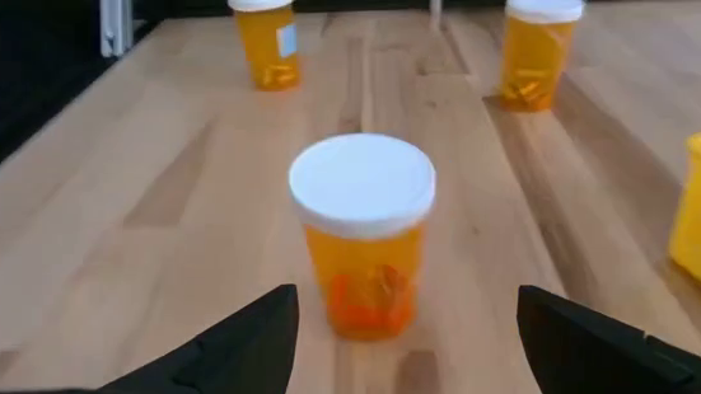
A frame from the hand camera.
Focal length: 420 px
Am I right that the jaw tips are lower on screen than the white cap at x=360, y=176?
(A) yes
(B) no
A
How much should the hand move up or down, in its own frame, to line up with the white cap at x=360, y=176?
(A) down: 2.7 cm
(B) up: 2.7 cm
B
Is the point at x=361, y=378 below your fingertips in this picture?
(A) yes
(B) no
A
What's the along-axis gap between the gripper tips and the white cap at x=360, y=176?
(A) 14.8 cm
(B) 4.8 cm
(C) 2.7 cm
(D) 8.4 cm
C
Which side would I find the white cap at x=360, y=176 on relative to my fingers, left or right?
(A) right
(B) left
B
